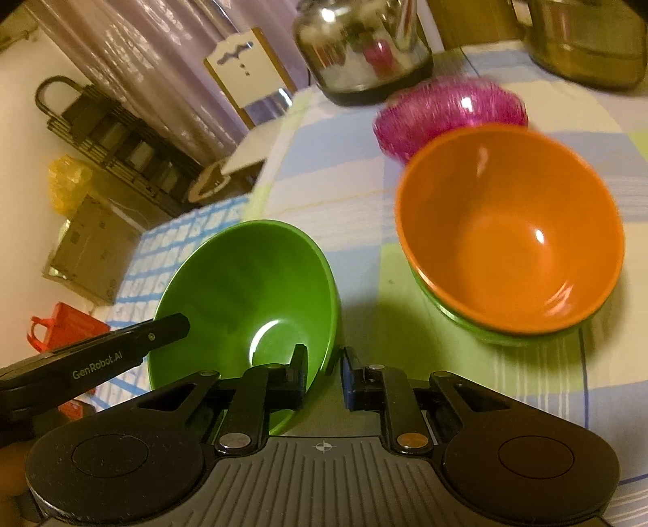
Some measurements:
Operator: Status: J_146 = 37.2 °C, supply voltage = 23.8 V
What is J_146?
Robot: J_146 is 37.2 °C.
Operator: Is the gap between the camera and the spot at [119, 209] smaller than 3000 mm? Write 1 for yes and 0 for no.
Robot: 1
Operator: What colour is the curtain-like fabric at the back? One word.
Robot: Purple
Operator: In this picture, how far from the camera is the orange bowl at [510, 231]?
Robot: 204 mm
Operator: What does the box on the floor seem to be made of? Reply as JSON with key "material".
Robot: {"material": "cardboard"}
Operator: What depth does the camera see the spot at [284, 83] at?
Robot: 1267 mm
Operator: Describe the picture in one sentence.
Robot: A black gripper holds a green bowl over a table with a checked cloth, next to an orange bowl nested in another green one, with a purple dish and shiny metal pots behind.
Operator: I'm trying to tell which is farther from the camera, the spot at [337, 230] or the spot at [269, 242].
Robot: The spot at [337, 230]
